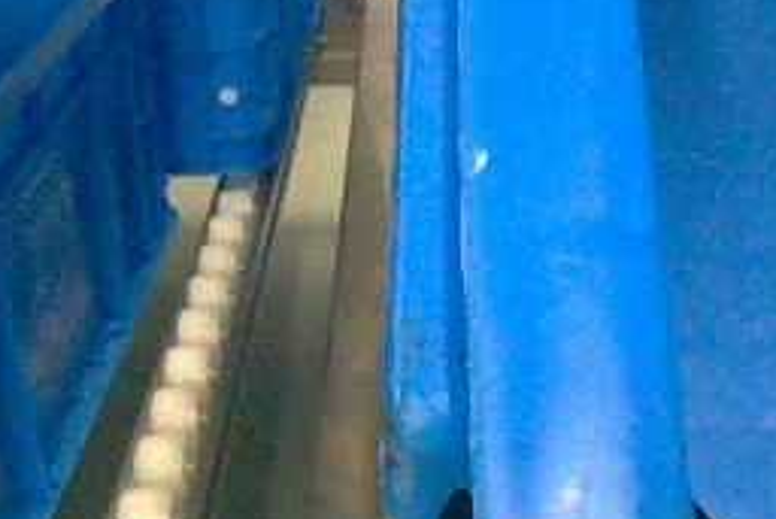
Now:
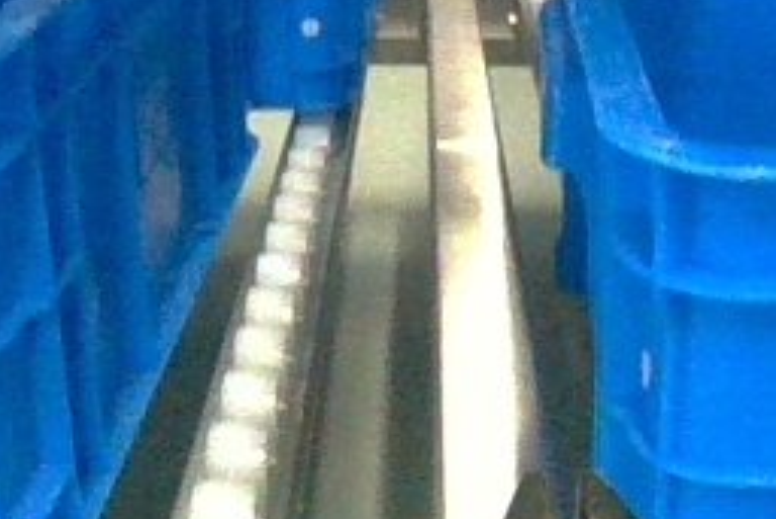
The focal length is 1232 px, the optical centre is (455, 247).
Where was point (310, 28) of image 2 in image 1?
[229, 97]
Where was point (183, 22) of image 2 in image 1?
[78, 143]
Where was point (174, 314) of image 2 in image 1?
[75, 432]
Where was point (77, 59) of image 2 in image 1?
out of view
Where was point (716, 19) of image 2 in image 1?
hidden
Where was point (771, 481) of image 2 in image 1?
out of view
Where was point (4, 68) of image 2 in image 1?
out of view
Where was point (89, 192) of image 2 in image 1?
out of view
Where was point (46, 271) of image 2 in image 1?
out of view
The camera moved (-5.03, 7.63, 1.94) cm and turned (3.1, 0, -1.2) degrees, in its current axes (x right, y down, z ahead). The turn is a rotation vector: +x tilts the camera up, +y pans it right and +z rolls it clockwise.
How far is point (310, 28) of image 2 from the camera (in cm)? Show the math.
Match in image 1: (229, 97)
Lens distortion: small
With the camera's turn undone = (229, 97) rotated by (-3.1, 0, 1.2) degrees = (233, 160)
Shift in y = 160 − 28 = 132 px
Pixels from centre = 160 − 247 = -87 px
Depth = (focal length × move down − pixels from centre × move ahead) ÷ shift = (1232 × 7.63 − (-87) × 1.94) ÷ 132 = (9400.16 − (-168.78)) ÷ 132 = 9568.94 ÷ 132 = 72.5 cm
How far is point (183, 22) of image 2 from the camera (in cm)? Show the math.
Match in image 1: (78, 143)
Lens distortion: small
With the camera's turn undone = (78, 143) rotated by (-3.1, 0, 1.2) degrees = (81, 202)
Shift in y = 202 − 22 = 180 px
Pixels from centre = 202 − 247 = -45 px
Depth = (focal length × move down − pixels from centre × move ahead) ÷ shift = (1232 × 7.63 − (-45) × 1.94) ÷ 180 = (9400.16 − (-87.3)) ÷ 180 = 9487.46 ÷ 180 = 52.7 cm
